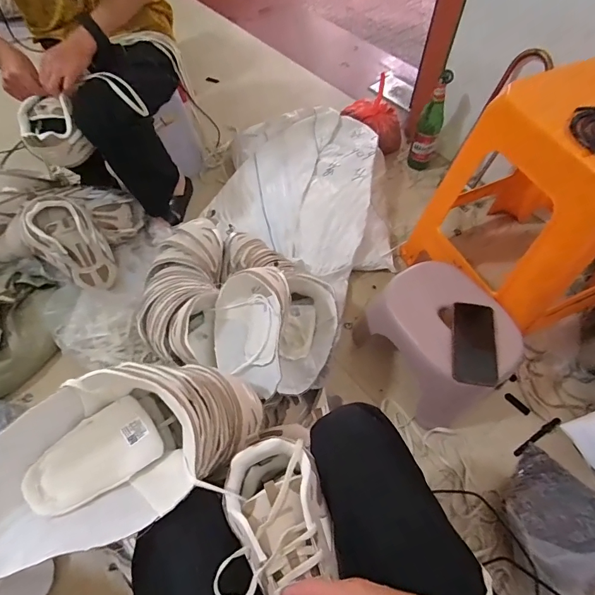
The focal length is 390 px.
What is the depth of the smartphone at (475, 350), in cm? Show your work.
Edge pixels: (474, 304), (474, 385)
Actual size parallel to the image plane ~ 15.4 cm
Size in pixels = 385 - 304 = 81 px
Distance = focal length * actual size / size in pixels = 390 * 15.4 / 81 = 74.1 cm
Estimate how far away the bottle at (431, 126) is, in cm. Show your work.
Edge pixels: (449, 69), (414, 169)
Actual size parallel to the image plane ~ 30.2 cm
Size in pixels = sqrt((449 - 414)**2 + (169 - 69)**2) = 106 px
Distance = focal length * actual size / size in pixels = 390 * 30.2 / 106 = 111.1 cm
